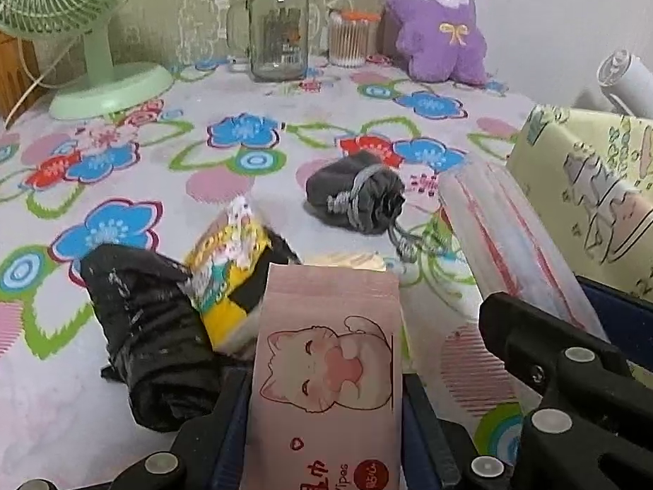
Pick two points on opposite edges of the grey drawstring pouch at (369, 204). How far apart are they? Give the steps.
True size ~ 4.4 cm
Opposite edges: (357, 231), (388, 167)
Apparent size = sqrt((388 - 357)**2 + (231 - 167)**2) = 71 px
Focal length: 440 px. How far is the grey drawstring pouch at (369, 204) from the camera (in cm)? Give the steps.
Distance = focal length * true size / apparent size = 440 * 4.4 / 71 = 27.3 cm
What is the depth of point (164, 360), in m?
0.162
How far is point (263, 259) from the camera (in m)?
0.189
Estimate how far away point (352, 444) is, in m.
0.101
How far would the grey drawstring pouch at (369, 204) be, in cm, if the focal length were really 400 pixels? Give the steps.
Distance = focal length * true size / apparent size = 400 * 4.4 / 71 = 24.8 cm
